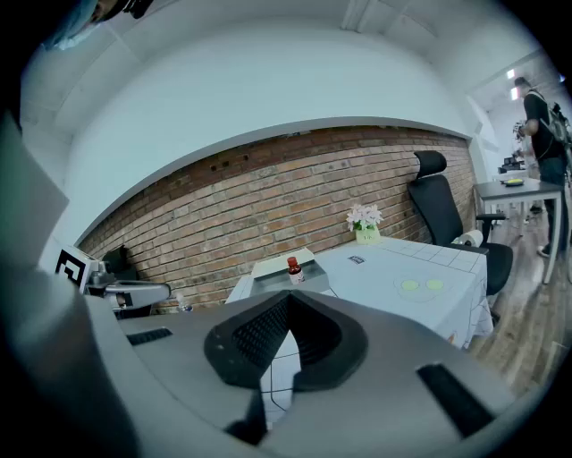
Which one's nearer, the bottle at (293, 268) or the surface at (327, 256)? Tell me briefly.
Looks like the bottle at (293, 268).
How far away from the viewer does the surface at (408, 187) sit? (Unit: m) Tell me briefly.
The camera is 0.677 m from the surface at (408, 187).
Depth estimate for the surface at (383, 140), please. (Unit: m) Tell me briefly.
I'd estimate 0.730 m.
